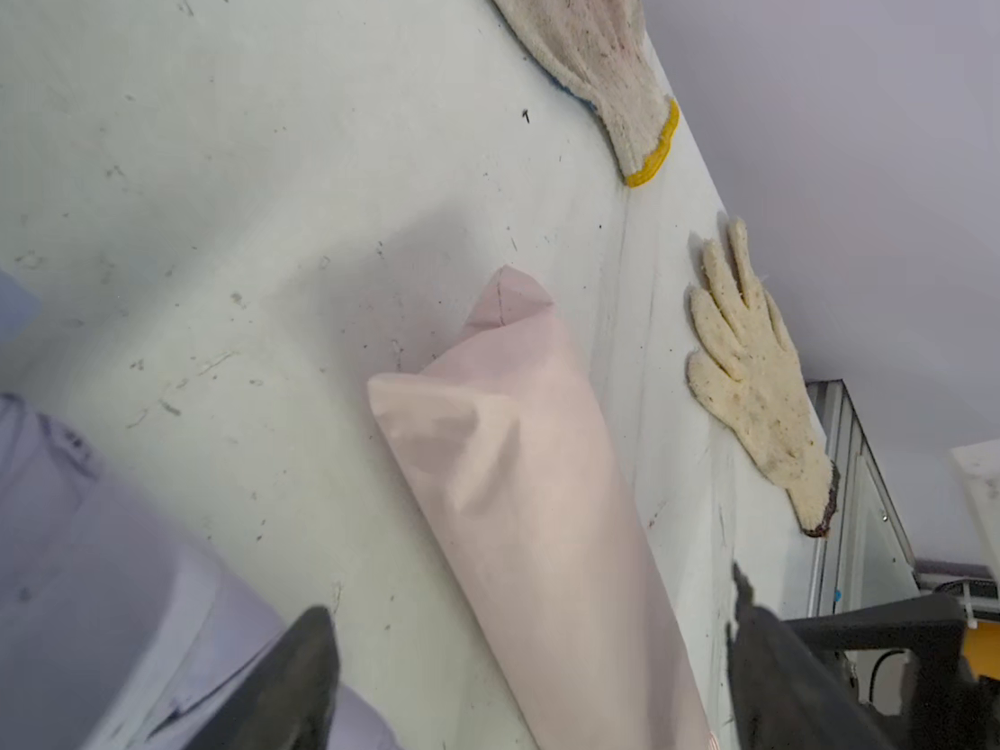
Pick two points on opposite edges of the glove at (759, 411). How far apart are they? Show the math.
Real size ≈ 19.7 cm
Opposite edges: (705, 277), (811, 536)
Size in pixels = √((811 − 705)² + (536 − 277)²) = 280 px
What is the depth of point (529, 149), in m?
0.26
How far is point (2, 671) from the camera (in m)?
0.08
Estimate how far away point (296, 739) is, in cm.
7.9
